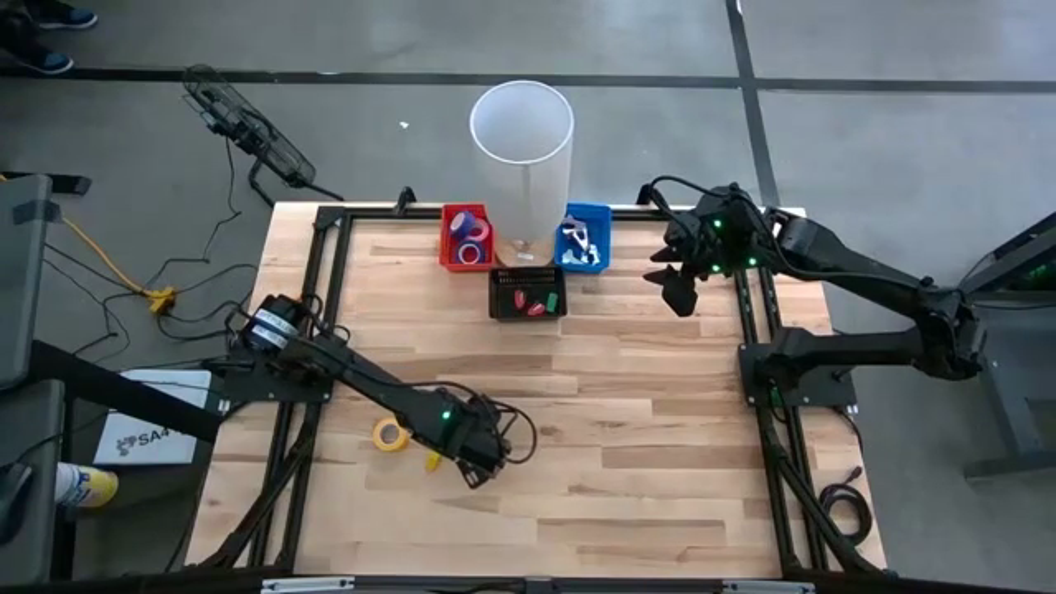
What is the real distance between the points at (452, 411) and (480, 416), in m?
0.142
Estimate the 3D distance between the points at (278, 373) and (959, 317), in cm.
103.4
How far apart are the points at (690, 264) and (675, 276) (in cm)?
3.8
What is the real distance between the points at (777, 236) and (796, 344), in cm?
26.9
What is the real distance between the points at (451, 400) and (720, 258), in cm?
44.6
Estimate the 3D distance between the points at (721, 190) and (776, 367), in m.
0.365
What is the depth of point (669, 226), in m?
0.805
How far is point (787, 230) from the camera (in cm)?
70.5
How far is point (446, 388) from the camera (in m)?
0.937
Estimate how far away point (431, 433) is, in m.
0.731
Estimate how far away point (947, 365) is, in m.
0.678
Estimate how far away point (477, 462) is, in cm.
78.5
